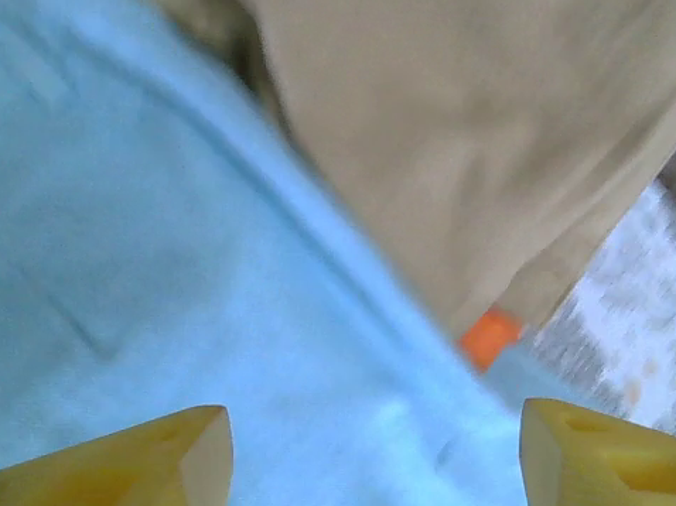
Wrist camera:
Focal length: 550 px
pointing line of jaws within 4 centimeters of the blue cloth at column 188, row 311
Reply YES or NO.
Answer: NO
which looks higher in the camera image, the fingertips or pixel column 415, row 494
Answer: the fingertips
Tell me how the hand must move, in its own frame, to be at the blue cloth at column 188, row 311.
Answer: left 6.1 centimeters / down 3.6 centimeters / forward 8.6 centimeters
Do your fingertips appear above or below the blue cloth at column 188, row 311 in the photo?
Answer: below
